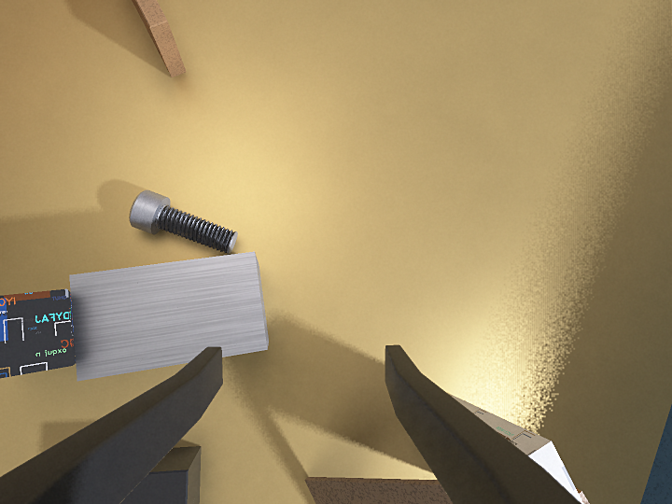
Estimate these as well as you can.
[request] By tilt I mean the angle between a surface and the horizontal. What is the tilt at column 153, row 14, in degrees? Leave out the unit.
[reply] 0
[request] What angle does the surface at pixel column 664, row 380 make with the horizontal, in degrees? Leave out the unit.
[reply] 0
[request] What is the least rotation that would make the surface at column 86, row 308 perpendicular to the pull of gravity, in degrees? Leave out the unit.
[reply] 0
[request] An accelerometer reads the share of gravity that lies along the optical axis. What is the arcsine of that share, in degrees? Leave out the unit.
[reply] 78
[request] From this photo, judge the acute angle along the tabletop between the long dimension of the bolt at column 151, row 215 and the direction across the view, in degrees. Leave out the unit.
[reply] 20
